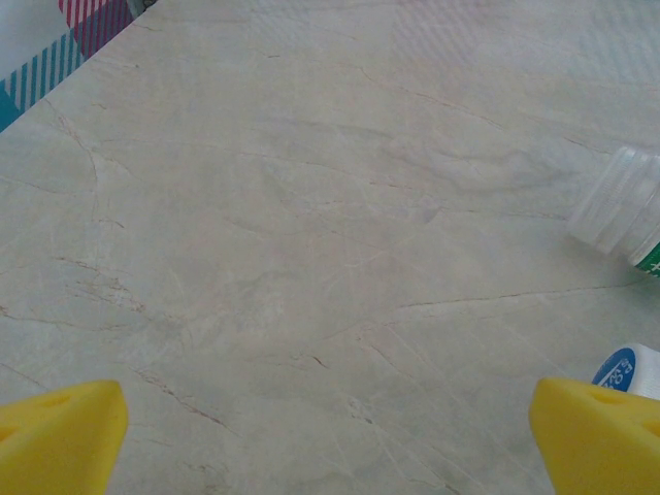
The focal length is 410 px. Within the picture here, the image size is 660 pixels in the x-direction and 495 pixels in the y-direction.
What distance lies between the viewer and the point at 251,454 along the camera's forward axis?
0.132 meters

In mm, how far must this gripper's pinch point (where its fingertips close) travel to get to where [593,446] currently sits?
52

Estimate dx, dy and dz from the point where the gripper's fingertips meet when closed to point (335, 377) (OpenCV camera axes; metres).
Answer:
(0.003, 0.012, 0.054)

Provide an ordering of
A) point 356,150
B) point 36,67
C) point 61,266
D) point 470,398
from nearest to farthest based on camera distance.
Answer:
point 470,398, point 61,266, point 356,150, point 36,67

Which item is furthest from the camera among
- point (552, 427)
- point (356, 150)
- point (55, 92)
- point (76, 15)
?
point (76, 15)

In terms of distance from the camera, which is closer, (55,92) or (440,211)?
(440,211)

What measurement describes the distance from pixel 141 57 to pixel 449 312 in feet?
0.913

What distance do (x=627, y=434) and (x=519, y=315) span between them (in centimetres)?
9.8

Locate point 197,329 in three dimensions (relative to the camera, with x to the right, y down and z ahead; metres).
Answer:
(-0.050, 0.032, 0.159)

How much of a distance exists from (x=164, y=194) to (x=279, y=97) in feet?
0.329

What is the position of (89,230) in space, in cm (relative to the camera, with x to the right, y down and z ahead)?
(-11.2, -0.9, 19.2)

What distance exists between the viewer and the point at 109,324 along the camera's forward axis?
16.2cm

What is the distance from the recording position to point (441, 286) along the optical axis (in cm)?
16.9

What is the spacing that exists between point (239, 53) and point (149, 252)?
0.181 m

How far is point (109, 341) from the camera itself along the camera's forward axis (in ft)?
0.514

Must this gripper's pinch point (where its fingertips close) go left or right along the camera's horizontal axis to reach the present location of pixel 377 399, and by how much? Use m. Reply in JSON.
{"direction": "right", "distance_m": 0.018}

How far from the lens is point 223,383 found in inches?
5.75

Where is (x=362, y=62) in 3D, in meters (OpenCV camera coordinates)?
(0.027, -0.130, 0.280)

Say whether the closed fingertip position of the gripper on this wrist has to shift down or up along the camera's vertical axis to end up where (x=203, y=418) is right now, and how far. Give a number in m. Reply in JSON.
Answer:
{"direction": "down", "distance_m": 0.023}

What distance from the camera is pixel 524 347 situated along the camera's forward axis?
0.498ft

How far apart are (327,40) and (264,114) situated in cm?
10.0

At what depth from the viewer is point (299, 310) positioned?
0.163m

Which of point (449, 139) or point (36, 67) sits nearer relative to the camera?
point (449, 139)

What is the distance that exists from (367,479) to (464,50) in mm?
283

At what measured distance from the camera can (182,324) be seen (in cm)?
16.1

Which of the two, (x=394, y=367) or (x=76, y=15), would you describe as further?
(x=76, y=15)

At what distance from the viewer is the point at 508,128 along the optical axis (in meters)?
0.232
